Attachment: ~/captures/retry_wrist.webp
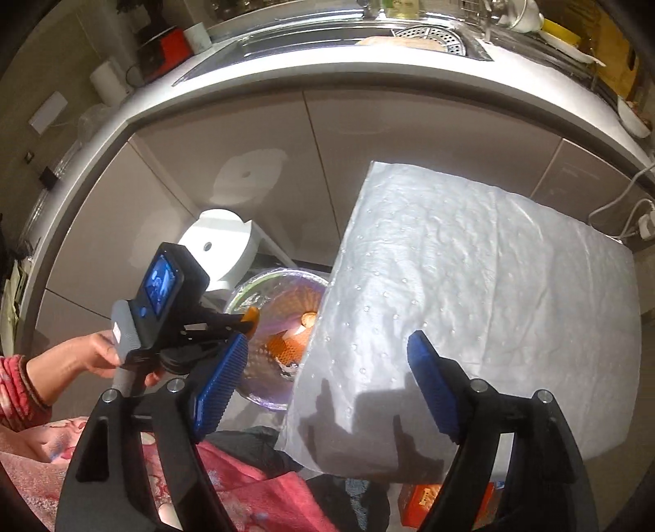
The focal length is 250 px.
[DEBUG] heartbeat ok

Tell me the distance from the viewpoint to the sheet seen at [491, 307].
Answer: 9.7 inches
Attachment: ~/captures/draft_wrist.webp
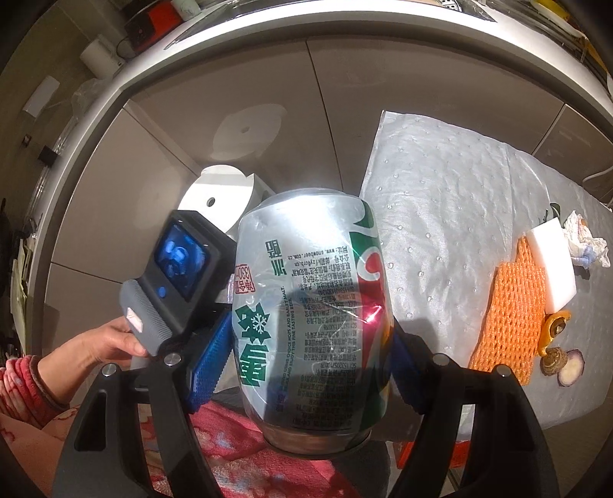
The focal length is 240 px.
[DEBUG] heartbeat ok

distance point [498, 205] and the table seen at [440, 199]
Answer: 3.4 inches
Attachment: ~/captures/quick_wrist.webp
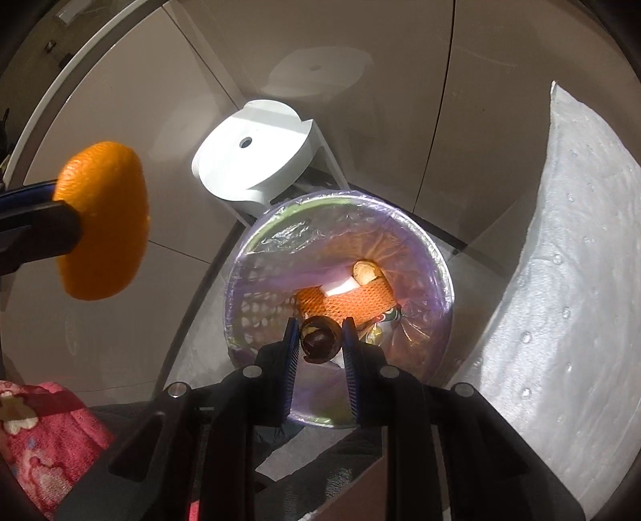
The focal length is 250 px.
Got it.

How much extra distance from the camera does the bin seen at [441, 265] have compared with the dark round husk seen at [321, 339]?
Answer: 4.8 inches
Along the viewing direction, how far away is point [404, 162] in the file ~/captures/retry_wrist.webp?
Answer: 16.8 inches
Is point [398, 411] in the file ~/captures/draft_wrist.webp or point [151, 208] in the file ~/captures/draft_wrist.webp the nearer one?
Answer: Point [398, 411] in the file ~/captures/draft_wrist.webp
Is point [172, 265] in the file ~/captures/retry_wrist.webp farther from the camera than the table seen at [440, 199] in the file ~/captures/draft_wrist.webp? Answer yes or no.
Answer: No
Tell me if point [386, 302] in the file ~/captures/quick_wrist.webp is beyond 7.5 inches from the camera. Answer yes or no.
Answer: Yes
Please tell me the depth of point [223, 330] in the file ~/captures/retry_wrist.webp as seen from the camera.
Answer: 10.5 inches
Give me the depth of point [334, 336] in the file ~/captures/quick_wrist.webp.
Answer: 4.6 inches
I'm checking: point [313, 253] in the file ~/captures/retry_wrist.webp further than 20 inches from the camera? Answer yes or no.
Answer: Yes
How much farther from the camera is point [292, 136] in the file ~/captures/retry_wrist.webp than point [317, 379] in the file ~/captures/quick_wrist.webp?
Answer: 5.9 inches
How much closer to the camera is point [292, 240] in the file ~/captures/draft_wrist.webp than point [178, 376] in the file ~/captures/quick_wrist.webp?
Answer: 31.4 inches
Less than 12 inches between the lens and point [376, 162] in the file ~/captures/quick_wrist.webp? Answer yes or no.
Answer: No
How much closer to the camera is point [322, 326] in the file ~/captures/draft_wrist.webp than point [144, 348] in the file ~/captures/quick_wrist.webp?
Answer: 24.5 inches
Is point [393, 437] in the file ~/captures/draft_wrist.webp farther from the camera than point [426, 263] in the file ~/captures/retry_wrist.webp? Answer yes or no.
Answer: No
